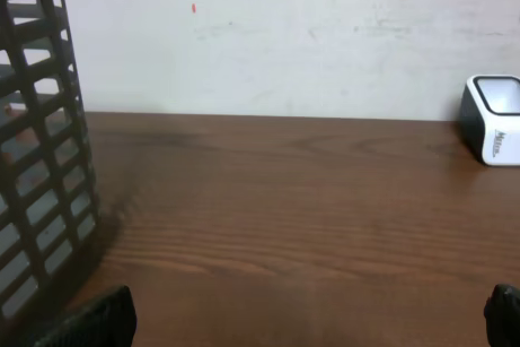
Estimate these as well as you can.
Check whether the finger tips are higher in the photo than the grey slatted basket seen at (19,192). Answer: no
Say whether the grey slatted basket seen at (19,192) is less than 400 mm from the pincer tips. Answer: yes
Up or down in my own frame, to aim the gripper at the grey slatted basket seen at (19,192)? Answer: down
